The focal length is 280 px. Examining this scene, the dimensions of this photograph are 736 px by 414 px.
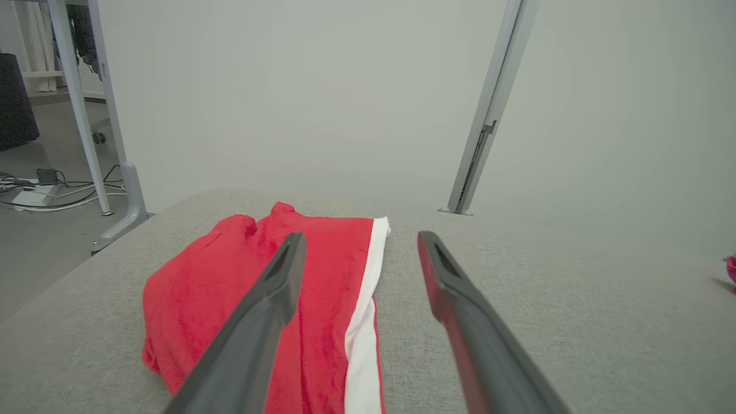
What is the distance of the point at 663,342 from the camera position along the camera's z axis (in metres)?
0.265

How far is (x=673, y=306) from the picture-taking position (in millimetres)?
323

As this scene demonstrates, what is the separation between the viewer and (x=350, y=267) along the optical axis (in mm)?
286

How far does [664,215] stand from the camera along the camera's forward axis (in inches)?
33.07

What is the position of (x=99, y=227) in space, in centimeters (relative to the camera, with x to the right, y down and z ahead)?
(-95.6, 3.0, 96.8)

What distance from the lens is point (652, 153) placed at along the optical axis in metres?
0.755

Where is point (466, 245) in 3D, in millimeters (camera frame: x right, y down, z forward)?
(137, 35, 388)

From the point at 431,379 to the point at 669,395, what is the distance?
8.11 inches

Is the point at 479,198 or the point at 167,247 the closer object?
the point at 167,247

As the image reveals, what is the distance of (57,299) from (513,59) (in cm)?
90.3

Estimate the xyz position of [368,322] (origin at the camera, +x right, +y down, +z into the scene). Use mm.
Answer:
(1, 86, 235)

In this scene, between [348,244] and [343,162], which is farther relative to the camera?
[343,162]

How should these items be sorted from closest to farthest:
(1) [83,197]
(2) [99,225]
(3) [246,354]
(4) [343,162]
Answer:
(3) [246,354]
(4) [343,162]
(2) [99,225]
(1) [83,197]

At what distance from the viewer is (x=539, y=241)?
43.7 cm

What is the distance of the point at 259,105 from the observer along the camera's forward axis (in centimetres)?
75.2

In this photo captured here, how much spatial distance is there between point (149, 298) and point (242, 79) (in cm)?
70.4

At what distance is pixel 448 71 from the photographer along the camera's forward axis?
0.694m

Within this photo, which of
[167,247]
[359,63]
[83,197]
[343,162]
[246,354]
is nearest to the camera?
[246,354]

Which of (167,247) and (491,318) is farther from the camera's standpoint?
(167,247)

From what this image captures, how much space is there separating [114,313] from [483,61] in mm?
819

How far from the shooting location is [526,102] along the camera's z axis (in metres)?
0.718

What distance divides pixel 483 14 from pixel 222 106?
0.694m

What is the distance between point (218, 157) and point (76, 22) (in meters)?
0.532
